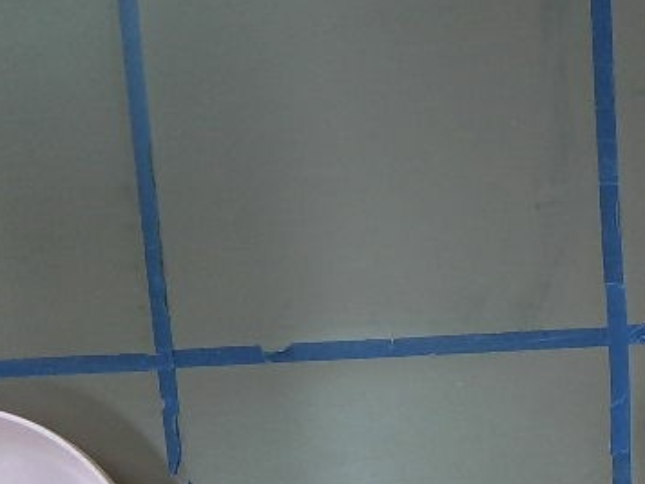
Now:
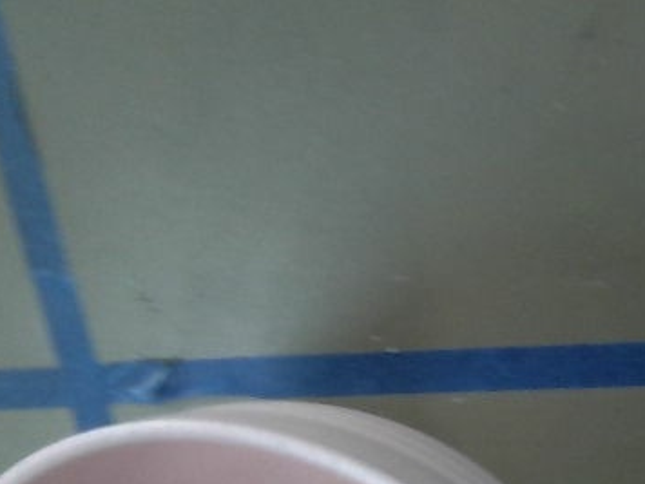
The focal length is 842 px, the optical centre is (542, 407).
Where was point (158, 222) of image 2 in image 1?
out of view
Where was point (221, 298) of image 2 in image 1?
out of view
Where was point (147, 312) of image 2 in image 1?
out of view
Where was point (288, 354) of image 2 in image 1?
out of view
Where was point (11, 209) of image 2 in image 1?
[603, 255]
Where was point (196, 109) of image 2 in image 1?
out of view
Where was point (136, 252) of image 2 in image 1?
out of view
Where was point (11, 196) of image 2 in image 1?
[604, 249]
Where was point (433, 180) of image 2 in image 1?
out of view
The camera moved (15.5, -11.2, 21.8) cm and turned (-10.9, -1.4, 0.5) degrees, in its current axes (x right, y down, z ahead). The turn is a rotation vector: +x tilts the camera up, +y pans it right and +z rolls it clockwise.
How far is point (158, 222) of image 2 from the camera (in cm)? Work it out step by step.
Match in image 1: out of view, so can't triangulate
Depth ≈ 17.9 cm
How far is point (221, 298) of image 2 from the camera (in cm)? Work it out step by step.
Match in image 1: out of view, so can't triangulate
Depth ≈ 18.3 cm
